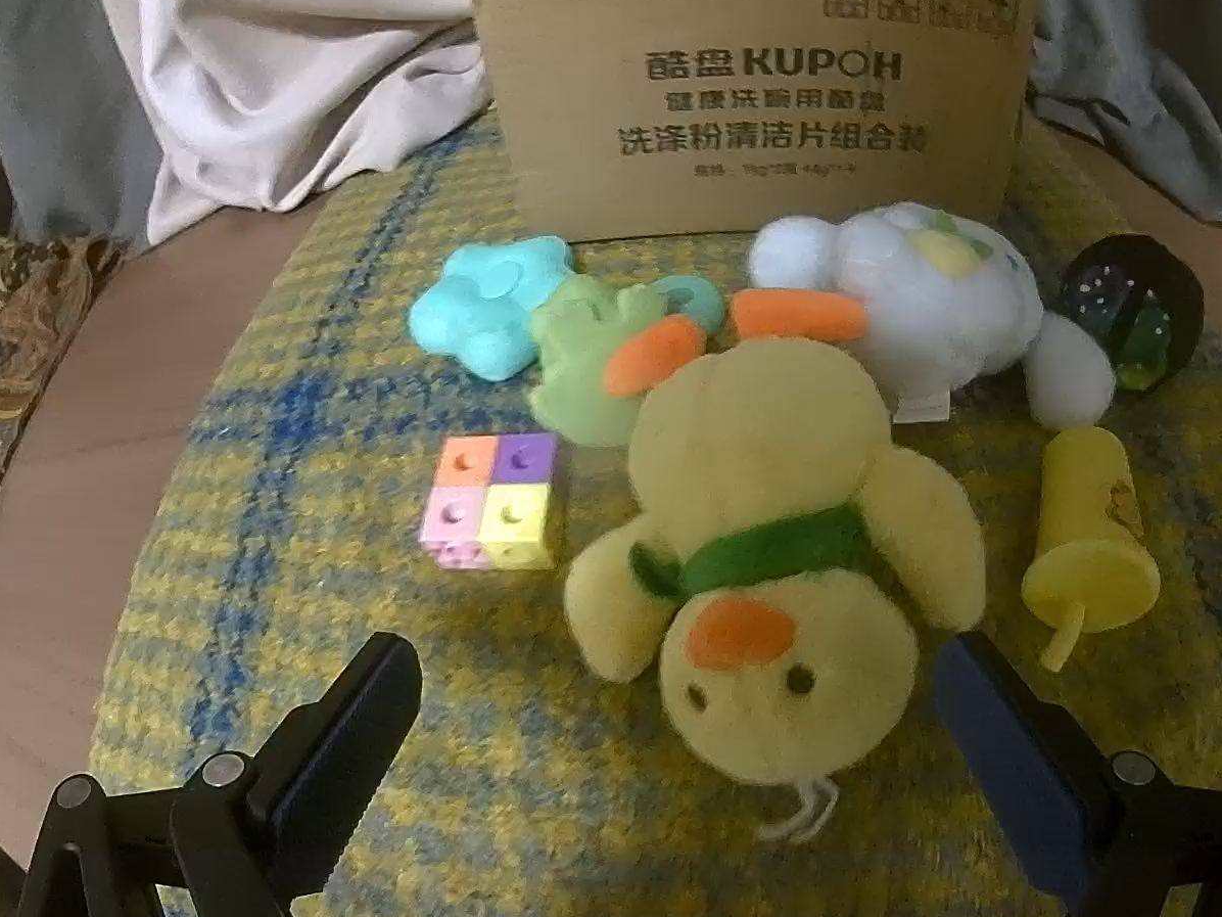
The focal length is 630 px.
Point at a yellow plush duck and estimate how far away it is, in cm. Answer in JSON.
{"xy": [767, 542], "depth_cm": 13.2}
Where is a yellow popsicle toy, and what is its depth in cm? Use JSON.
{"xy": [1089, 532], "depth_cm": 13.9}
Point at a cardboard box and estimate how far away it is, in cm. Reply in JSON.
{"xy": [757, 82], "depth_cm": 21.9}
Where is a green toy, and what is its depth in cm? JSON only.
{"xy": [583, 368], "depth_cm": 19.3}
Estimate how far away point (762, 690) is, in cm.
11.8
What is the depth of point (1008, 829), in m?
0.071
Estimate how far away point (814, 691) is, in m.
0.117
